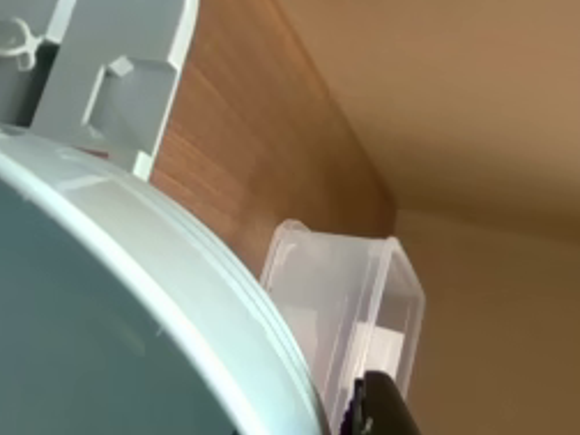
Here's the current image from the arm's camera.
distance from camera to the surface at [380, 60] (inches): 25
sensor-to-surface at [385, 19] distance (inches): 22
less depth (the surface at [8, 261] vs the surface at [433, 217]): surface at [8, 261]
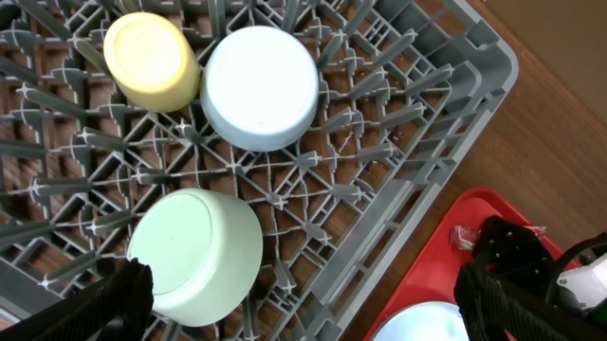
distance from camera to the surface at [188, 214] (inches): 10
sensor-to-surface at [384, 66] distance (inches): 15
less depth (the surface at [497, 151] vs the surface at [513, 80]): surface at [513, 80]
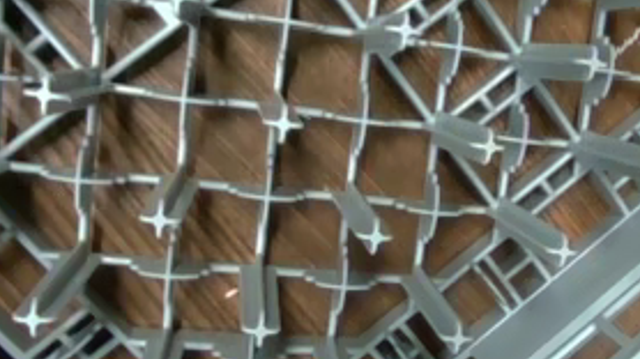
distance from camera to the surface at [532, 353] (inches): 13
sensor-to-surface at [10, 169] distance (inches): 13
